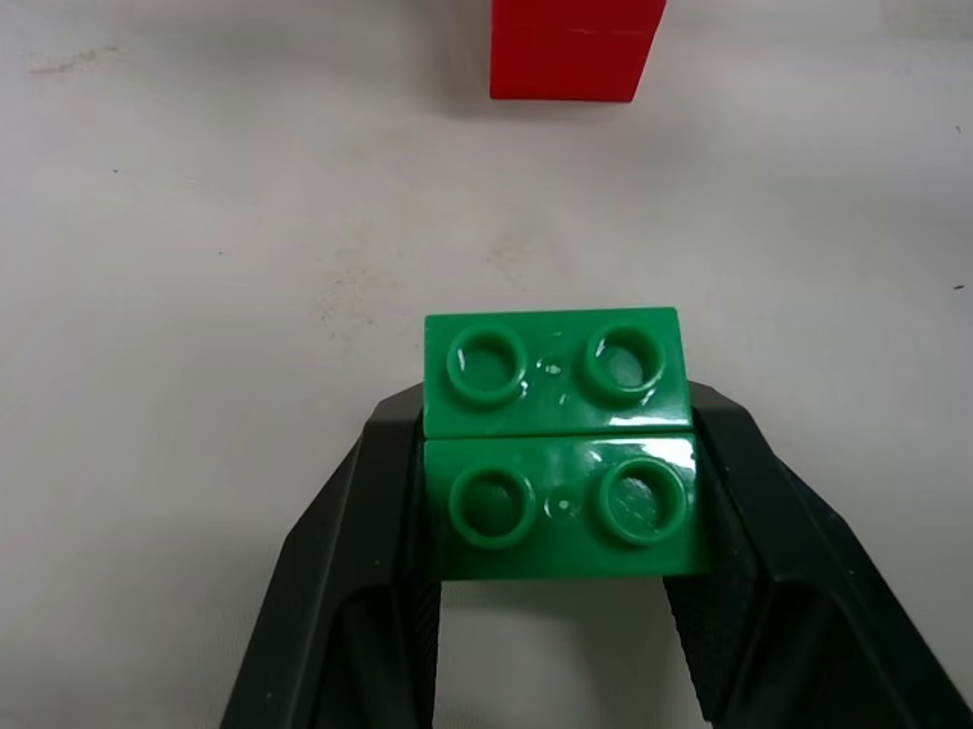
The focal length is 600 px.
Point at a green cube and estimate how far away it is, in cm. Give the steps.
Location: (522, 508)
Edges: (430, 510), (696, 503)
Size in the image = √((696 − 430)² + (510 − 503)²) = 266 px
True size ≈ 3.2 cm
Distance from the camera = focal length × true size ÷ size in the image = 600 × 3.2 ÷ 266 = 7.2 cm
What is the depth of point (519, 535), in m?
0.07
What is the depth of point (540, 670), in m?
0.09
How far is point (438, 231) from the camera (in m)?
0.12
